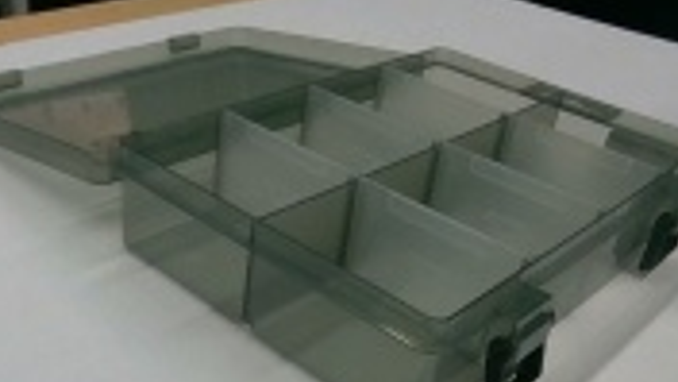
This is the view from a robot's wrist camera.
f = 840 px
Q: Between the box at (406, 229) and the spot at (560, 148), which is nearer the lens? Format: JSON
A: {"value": "box at (406, 229)"}
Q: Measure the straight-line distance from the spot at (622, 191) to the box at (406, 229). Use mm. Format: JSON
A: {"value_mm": 101}
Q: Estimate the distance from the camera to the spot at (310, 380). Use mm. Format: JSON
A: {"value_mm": 246}
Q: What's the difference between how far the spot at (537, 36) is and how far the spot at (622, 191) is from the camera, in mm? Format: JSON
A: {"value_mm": 296}
